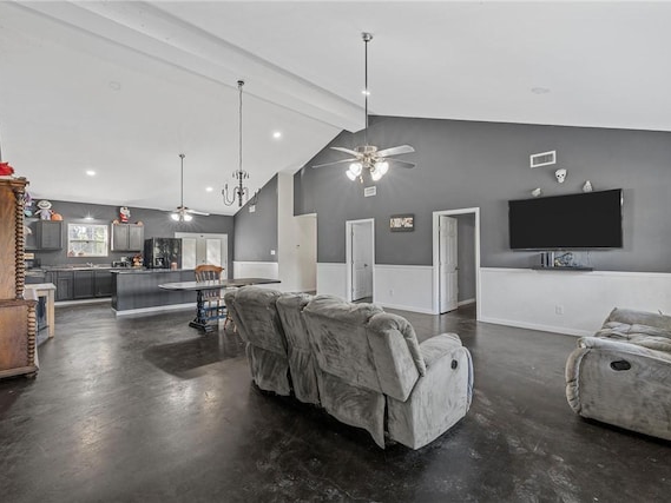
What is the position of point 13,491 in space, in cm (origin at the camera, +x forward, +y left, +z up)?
(177, 168, -125)

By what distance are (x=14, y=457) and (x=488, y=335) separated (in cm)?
506

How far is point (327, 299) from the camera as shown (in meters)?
2.36

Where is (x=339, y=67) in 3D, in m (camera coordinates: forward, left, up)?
(4.31, -0.05, 2.34)

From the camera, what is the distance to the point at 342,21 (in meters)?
3.14

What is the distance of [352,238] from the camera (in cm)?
799

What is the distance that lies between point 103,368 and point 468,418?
3655 millimetres

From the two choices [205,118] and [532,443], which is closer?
[532,443]

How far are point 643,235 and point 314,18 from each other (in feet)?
15.6

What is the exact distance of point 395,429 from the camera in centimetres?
208

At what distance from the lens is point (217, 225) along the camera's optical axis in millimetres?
10794

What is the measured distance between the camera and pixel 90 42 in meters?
4.09

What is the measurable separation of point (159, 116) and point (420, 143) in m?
4.76

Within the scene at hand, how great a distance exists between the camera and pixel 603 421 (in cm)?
239

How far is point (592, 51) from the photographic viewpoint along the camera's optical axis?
2.65m

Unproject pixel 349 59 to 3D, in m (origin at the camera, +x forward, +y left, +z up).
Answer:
(3.98, -0.17, 2.26)

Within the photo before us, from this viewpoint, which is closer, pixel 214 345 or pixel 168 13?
pixel 168 13

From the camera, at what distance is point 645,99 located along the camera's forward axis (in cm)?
328

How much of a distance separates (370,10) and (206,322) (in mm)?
4685

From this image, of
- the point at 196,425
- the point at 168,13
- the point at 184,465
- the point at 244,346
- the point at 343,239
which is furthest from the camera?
the point at 343,239

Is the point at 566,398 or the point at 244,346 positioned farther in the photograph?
the point at 244,346

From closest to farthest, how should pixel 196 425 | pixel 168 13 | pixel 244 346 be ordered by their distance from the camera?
pixel 196 425 < pixel 168 13 < pixel 244 346

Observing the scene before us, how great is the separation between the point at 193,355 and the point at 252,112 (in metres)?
4.46
